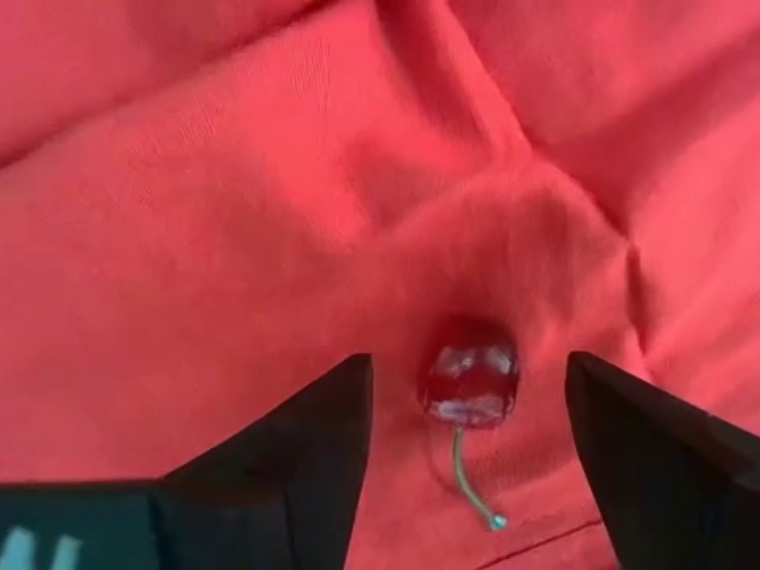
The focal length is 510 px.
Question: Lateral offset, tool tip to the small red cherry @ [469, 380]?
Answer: left by 0.1in

